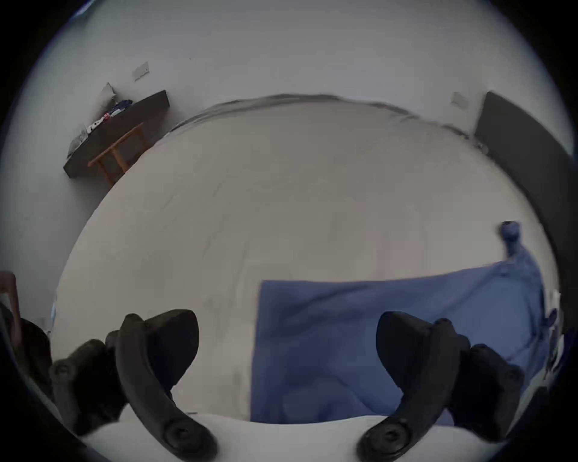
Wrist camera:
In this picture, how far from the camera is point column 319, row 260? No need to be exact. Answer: Depth: 0.18 m.
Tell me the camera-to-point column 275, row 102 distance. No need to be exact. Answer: Around 0.64 m.
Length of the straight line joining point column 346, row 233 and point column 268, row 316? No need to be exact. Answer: Straight line: 0.13 m.
